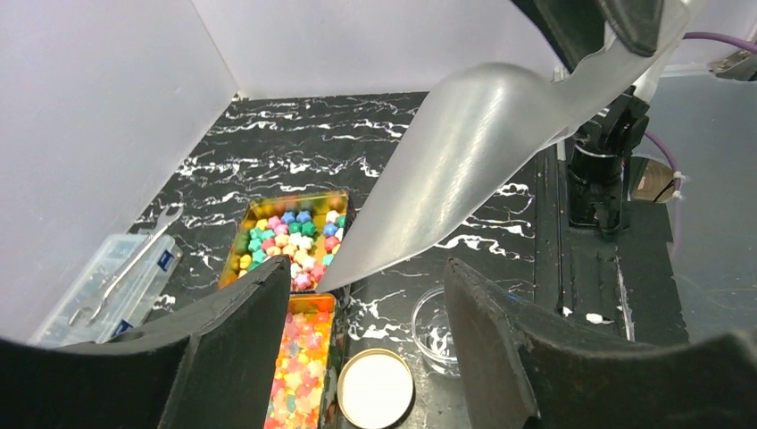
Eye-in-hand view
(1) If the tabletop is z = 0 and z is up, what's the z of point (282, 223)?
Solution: 1.7 cm.
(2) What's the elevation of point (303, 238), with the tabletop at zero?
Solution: 1.9 cm.
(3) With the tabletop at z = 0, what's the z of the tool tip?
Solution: 32.1 cm.
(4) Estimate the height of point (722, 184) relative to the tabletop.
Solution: 0.0 cm.
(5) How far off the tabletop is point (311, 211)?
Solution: 1.6 cm.
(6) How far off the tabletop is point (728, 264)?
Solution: 0.0 cm.
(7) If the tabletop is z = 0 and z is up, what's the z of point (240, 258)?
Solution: 1.8 cm.
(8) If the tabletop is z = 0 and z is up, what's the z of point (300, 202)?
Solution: 3.3 cm.
